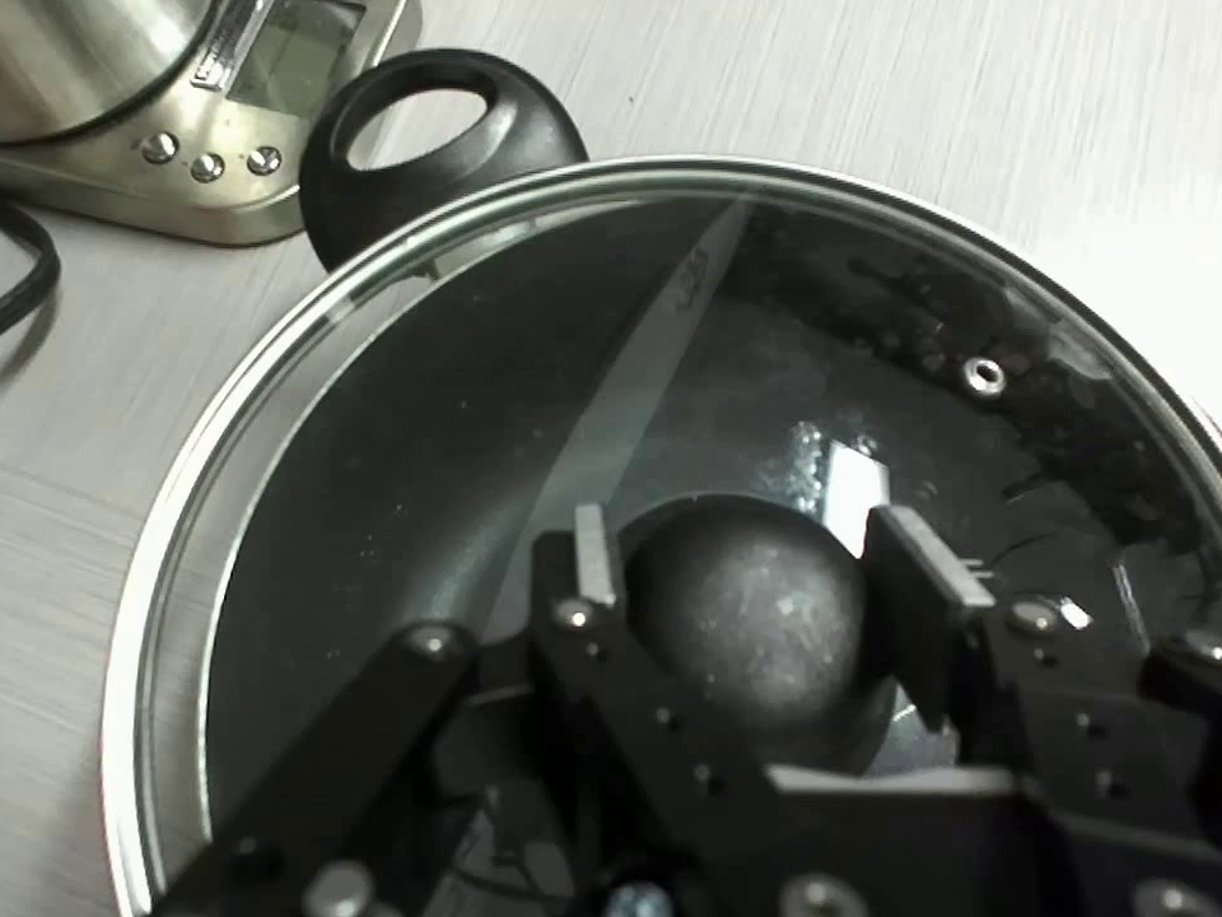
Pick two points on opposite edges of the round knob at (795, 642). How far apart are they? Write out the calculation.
True span ~ 5.3 cm
Endpoints: (649, 514), (887, 723)
Apparent span = sqrt((887 - 649)**2 + (723 - 514)**2) = 317 px
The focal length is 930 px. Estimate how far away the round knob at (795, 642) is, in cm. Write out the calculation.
Distance from the camera = focal length * true span / apparent span = 930 * 5.3 / 317 = 15.5 cm
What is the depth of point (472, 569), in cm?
21.7
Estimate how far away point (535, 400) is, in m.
0.225
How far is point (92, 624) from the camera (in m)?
0.341
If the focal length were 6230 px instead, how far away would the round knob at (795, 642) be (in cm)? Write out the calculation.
Distance from the camera = focal length * true span / apparent span = 6230 * 5.3 / 317 = 104.2 cm
